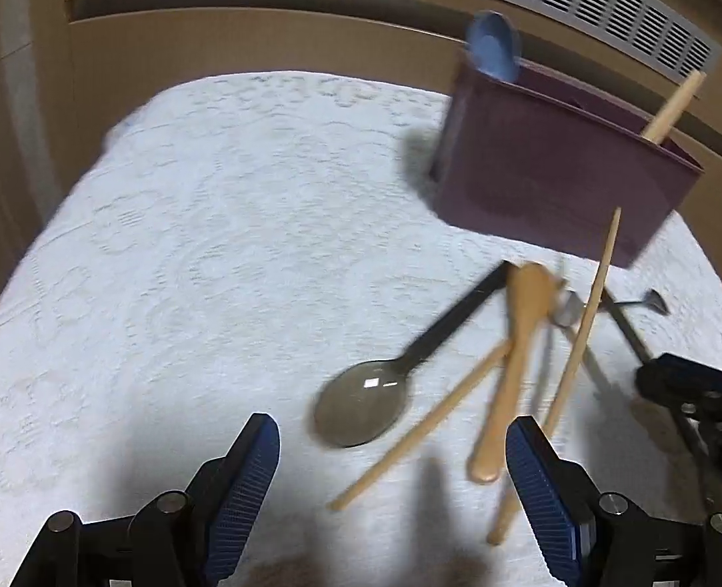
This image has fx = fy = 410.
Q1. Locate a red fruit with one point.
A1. red fruit not found

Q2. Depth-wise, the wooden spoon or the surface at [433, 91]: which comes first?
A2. the wooden spoon

